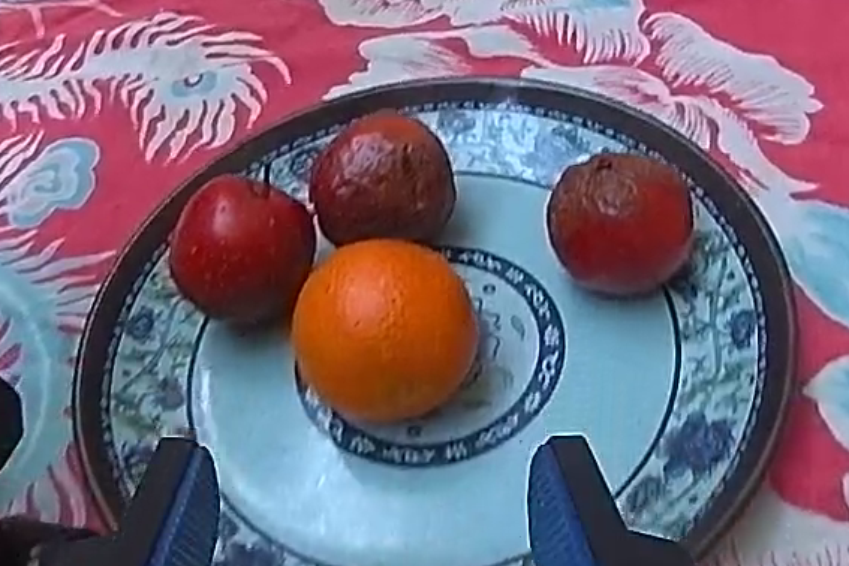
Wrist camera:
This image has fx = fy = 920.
Operator: To push the red apple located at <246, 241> closer to the orange located at <379, 316>, which way in the camera image should the gripper shove it, right or left?
Options: right | left
Robot: right
Operator: Ranked by vertical place in the image, with rank 1 nearest the top edge, which of the dark fruit located at <620, 208> or the orange located at <379, 316> has the higher-numbered rank?
Options: the orange | the dark fruit
Robot: the orange
Operator: Would moving the red apple a bit to the left, as the camera sees it, bring it sideways closer to the dark fruit located at <620, 208>?
Options: no | yes
Robot: no
